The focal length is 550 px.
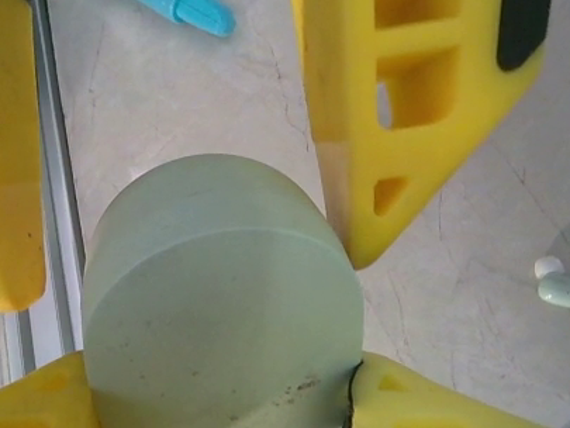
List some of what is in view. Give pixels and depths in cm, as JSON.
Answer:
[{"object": "mint earbud", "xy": [565, 287], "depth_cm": 28.0}]

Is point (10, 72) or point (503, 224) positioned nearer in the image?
point (10, 72)

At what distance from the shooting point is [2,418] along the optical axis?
68 millimetres

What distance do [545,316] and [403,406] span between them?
240 mm

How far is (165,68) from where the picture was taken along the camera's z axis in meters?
0.359

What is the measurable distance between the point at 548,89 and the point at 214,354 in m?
0.292

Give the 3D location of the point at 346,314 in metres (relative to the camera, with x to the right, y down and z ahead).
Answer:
(0.008, 0.014, 0.079)

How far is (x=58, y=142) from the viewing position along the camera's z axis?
1.182ft

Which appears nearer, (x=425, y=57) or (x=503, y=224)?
(x=425, y=57)

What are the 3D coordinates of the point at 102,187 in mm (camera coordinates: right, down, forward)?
(-119, -17, 349)

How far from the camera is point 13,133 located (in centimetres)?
8.4

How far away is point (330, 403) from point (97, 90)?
0.330m

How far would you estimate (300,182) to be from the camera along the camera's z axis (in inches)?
12.77

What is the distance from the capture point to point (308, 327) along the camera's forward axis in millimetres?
78

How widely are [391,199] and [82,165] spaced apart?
0.316 metres

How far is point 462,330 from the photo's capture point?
29.4 centimetres

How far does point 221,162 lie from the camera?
3.35 inches
